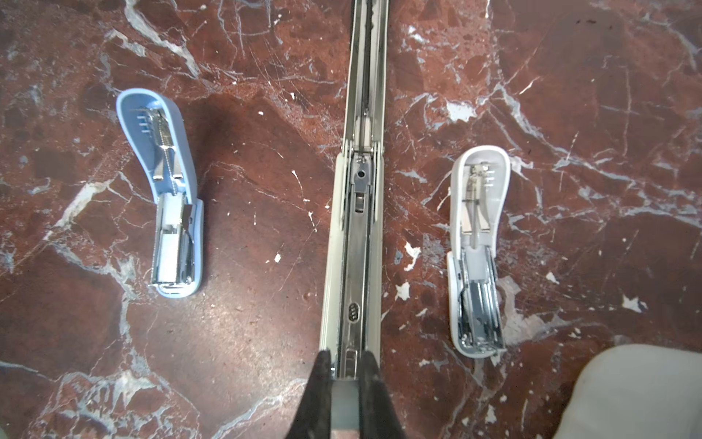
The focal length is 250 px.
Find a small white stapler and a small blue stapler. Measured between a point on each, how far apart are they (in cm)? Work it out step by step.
Small white stapler: pixel (478, 258), depth: about 14.4 cm
Small blue stapler: pixel (167, 198), depth: about 15.2 cm
Offset in the image plane: about 19.0 cm
Depth offset = 15.2 - 14.4 = 0.8 cm
Distance = sqrt(offset in the image plane^2 + depth offset^2) = sqrt(19.0^2 + 0.8^2) = 19.0 cm
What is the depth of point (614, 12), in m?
0.187
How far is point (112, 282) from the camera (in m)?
0.160
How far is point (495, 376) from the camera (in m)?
0.149
